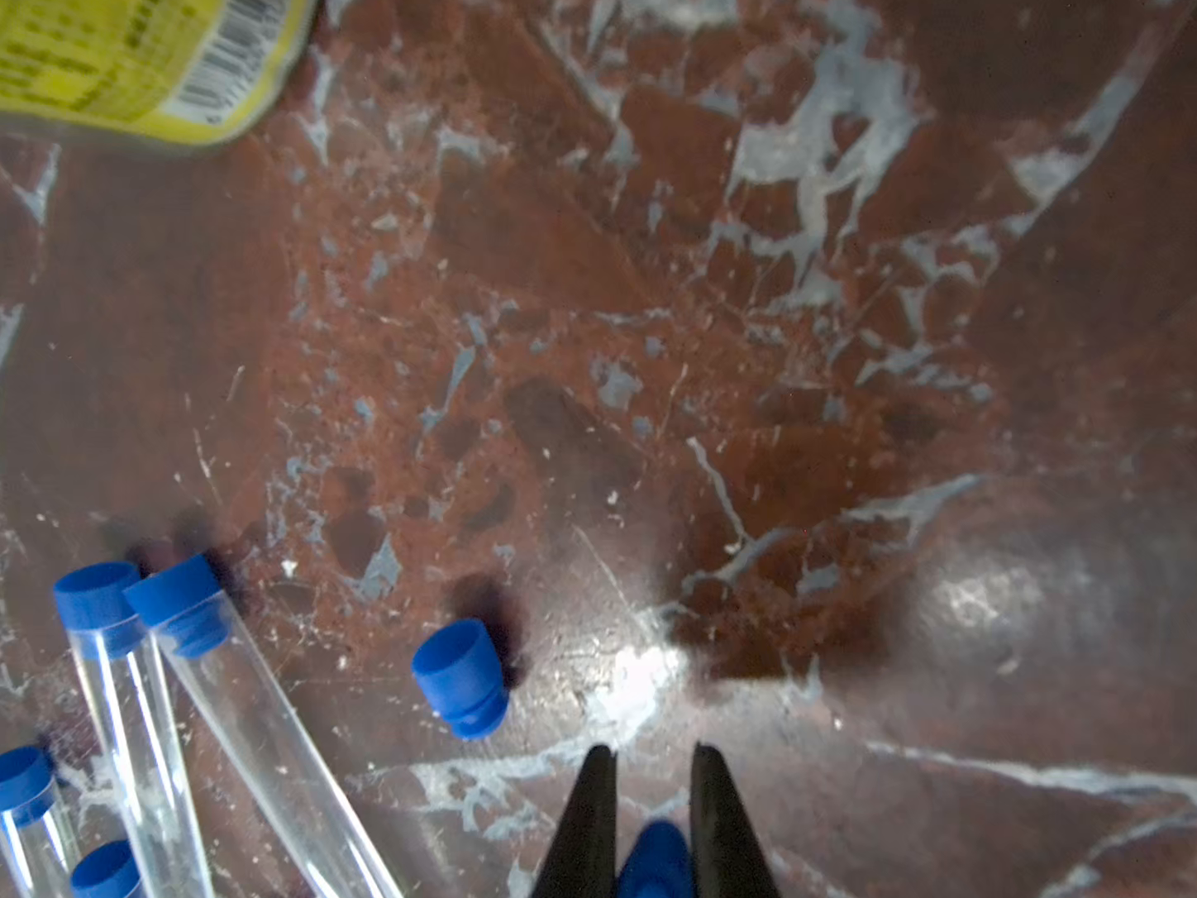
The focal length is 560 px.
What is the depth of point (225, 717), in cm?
14.2
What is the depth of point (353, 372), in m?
0.112
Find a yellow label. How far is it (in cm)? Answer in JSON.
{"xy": [135, 42], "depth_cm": 7.7}
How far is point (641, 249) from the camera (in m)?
0.091
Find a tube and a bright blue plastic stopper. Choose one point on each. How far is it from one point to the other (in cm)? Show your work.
Tube: at (180, 600), depth ≈ 12.9 cm
Bright blue plastic stopper: at (108, 896), depth ≈ 17.7 cm
Offset in the image plane ≈ 11.8 cm
Depth offset = 17.7 - 12.9 = 4.8 cm
Total distance = √(offset in the image plane² + depth offset²) = √(11.8² + 4.8²) = 12.7 cm
